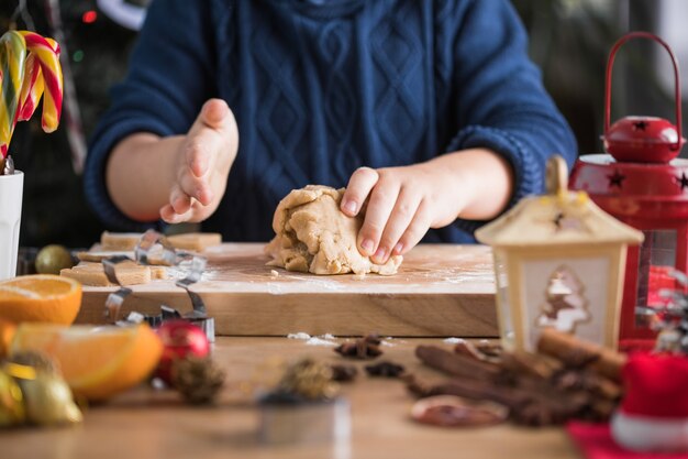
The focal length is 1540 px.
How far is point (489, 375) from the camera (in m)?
0.804
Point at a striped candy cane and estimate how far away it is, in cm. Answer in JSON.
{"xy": [47, 79], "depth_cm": 103.9}
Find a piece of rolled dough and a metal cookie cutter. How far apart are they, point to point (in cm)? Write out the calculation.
Piece of rolled dough: pixel (320, 236), depth ≈ 107.3 cm
Metal cookie cutter: pixel (167, 258), depth ≈ 96.5 cm
Offset across the image ≈ 9.5 cm
Depth offset = 107.3 - 96.5 = 10.8 cm
Distance = √(offset across the image² + depth offset²) = √(9.5² + 10.8²) = 14.4 cm
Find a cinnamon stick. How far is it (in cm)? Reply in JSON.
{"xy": [578, 347], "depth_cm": 79.3}
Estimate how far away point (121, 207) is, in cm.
143.4
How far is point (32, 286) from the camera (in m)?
0.898
